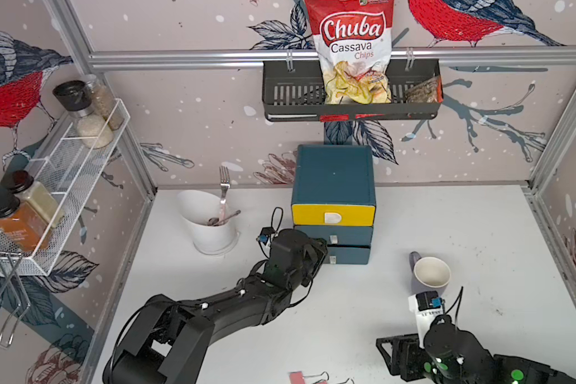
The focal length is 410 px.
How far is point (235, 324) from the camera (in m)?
0.594
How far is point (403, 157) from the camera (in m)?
1.221
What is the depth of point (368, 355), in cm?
90.1
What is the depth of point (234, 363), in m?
0.919
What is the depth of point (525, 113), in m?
1.119
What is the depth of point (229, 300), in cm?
60.4
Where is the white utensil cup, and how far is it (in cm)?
(219, 235), 100.1 cm
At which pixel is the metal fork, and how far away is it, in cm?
(225, 174), 104.3 cm
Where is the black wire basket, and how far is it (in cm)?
(420, 97), 90.8 cm
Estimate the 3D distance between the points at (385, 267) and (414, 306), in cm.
36.2
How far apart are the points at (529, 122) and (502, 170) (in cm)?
16.0
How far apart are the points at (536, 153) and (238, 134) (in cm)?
88.2
